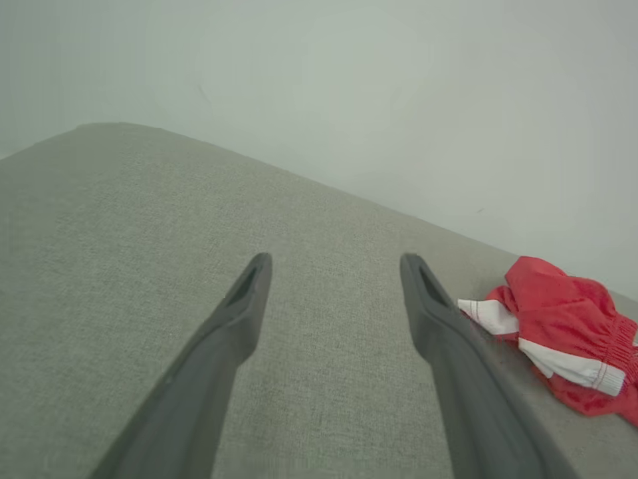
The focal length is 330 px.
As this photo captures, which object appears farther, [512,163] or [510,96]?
[512,163]

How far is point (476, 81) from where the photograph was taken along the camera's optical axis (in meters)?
0.510

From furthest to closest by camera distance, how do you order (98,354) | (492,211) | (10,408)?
(492,211) > (98,354) > (10,408)

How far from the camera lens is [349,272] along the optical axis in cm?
29.5

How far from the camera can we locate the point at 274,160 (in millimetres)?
609

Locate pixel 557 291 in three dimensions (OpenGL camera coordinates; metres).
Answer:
(0.195, -0.043, -0.257)

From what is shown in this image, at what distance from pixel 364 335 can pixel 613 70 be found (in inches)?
24.10

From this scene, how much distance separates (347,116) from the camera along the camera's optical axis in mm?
555

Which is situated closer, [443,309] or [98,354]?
[443,309]

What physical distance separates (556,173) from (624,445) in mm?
484

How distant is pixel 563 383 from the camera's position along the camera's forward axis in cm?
24.9

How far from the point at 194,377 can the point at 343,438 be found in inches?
6.08

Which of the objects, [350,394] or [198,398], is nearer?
[198,398]

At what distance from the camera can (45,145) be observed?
34.0 centimetres

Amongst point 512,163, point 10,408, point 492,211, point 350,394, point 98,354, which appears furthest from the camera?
point 492,211

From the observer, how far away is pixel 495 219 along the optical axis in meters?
0.642

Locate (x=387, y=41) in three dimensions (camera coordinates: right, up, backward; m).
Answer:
(0.107, 0.309, -0.490)

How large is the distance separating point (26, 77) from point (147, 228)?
553 millimetres

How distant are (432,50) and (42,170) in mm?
529

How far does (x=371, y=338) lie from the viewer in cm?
24.4

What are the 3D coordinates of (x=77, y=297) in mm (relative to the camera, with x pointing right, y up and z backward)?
(-149, -36, -202)

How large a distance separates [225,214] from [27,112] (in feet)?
1.893

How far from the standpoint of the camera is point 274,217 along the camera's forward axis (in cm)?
32.9
